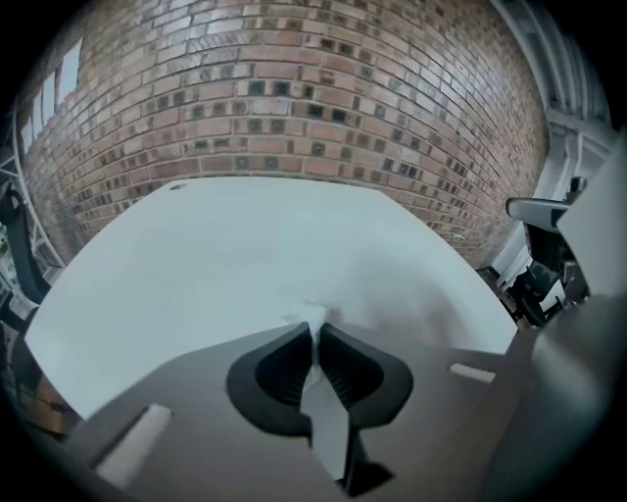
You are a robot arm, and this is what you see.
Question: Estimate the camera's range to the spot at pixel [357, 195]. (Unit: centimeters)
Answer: 43.1 centimeters

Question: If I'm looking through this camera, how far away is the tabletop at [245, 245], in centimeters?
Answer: 18.5 centimeters

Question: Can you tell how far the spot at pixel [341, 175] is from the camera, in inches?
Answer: 20.0 inches

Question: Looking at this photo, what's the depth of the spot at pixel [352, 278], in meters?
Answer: 0.167 meters

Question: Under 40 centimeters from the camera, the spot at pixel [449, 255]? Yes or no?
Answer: yes

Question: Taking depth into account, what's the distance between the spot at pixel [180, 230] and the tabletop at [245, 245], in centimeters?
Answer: 12.3 centimeters

